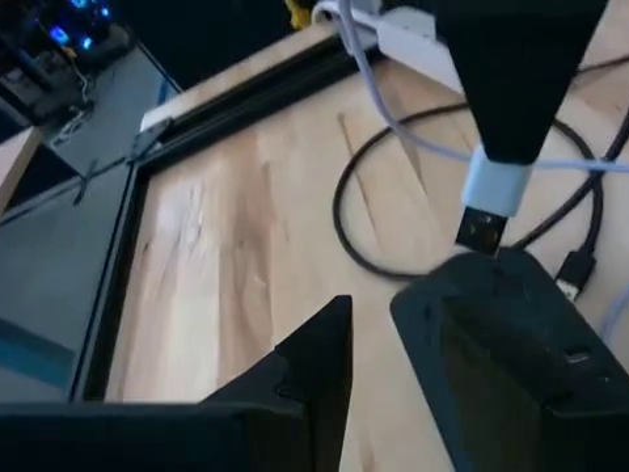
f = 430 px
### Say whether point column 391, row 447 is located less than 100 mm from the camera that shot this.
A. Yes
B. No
B. No

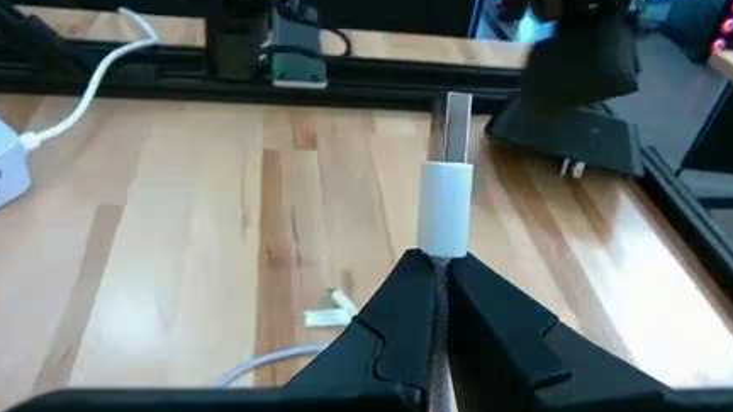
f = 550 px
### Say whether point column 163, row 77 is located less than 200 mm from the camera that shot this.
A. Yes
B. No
B. No

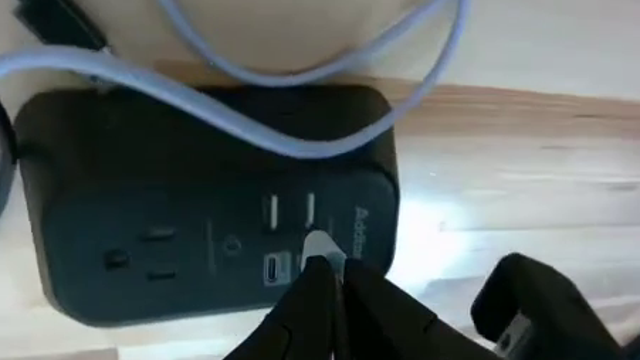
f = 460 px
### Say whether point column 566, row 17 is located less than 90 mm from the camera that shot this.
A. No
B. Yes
A. No

